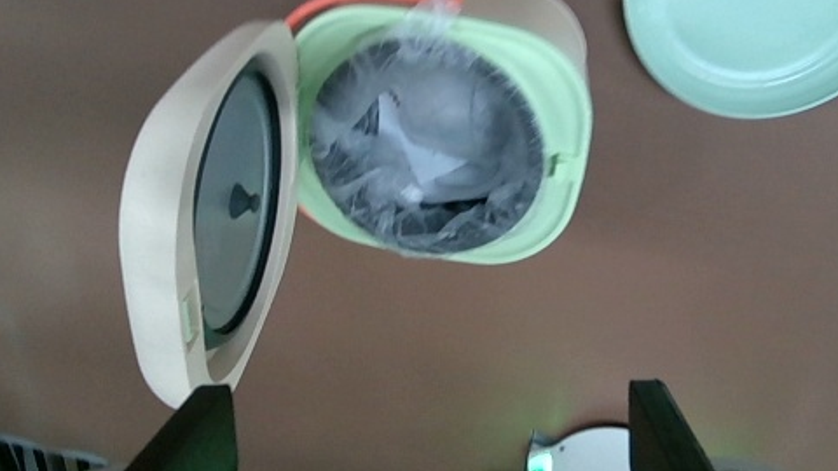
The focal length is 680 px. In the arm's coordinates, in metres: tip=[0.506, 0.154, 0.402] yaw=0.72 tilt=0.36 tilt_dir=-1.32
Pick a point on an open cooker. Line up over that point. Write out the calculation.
Open cooker: at (564, 145)
Going straight down, the gripper lands at: (538, 44)
Error right in the image ~ 0.017 m
Error up in the image ~ -0.061 m
Image right, in the arm's axes = (cos(yaw), sin(yaw)) = (cos(0.72), sin(0.72)) = (0.752, 0.659)
Image up, in the arm's axes = (-sin(yaw), cos(yaw)) = (-0.659, 0.752)
Move = error right * image right + error up * image up = 0.017 * (0.752, 0.659) + (-0.061) * (-0.659, 0.752) = (0.053, -0.035) m
New position = tip + move = (0.506, 0.154) + (0.053, -0.035) = (0.559, 0.119) m
Distance to move = sqrt(0.053**2 + (-0.035)**2) = 0.064 m
Lined up before moving (within 0.02 m)? 0.064 >= 0.02, so no
